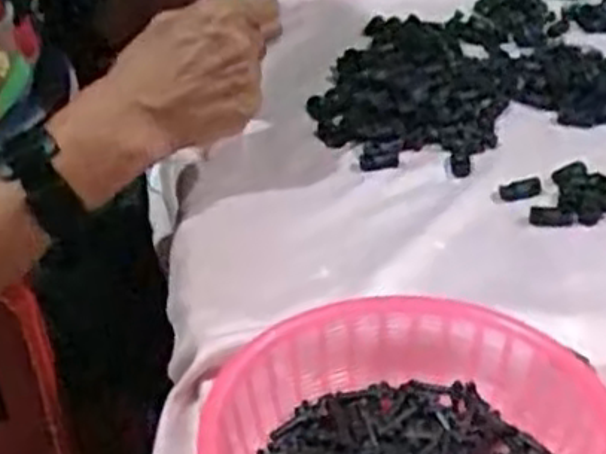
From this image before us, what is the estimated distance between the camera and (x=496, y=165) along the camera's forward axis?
0.664 m

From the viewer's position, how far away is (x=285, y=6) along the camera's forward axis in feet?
2.903

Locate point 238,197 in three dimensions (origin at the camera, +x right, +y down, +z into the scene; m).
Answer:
(-0.041, -0.019, 0.635)

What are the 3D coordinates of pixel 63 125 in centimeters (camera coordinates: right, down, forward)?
(-13.5, -5.7, 56.5)

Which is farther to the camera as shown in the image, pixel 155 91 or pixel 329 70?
pixel 329 70

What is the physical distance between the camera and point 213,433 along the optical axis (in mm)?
376

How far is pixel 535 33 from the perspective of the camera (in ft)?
2.835

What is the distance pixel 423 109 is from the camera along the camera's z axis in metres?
0.713

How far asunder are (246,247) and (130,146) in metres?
0.090

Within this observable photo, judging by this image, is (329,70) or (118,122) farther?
(329,70)

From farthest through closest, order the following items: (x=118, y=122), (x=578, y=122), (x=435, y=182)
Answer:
1. (x=578, y=122)
2. (x=435, y=182)
3. (x=118, y=122)

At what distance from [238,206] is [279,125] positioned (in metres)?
0.120

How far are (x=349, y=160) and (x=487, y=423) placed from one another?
0.272 metres

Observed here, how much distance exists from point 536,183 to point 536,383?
0.724 ft

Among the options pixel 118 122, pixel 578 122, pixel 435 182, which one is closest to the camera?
pixel 118 122

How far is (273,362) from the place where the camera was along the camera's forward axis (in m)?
0.447

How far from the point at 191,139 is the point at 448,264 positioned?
175 millimetres

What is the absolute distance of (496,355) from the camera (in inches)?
18.03

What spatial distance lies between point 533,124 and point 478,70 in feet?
0.294

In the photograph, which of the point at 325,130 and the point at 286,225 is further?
the point at 325,130

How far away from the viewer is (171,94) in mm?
592

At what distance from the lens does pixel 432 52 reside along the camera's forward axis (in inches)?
32.16

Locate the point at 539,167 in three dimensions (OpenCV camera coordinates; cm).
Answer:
(16.1, -4.0, 65.7)
